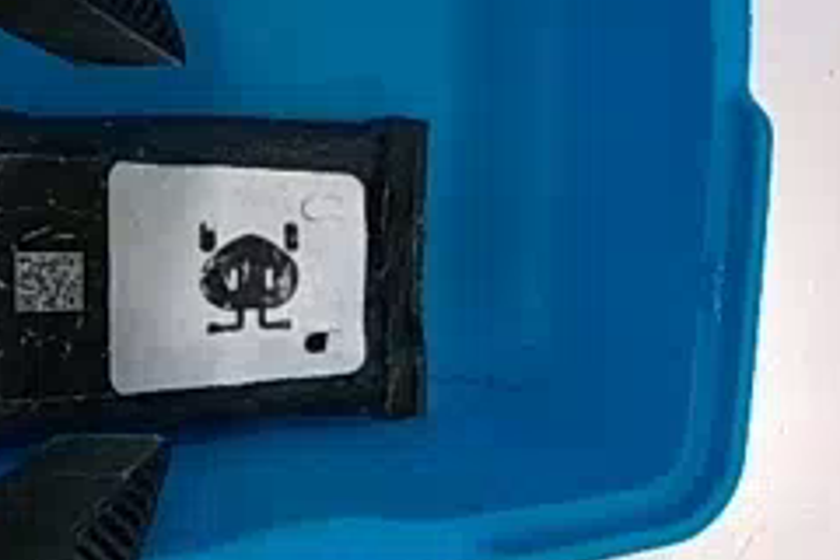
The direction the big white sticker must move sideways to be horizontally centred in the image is right.
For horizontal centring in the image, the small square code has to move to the right.
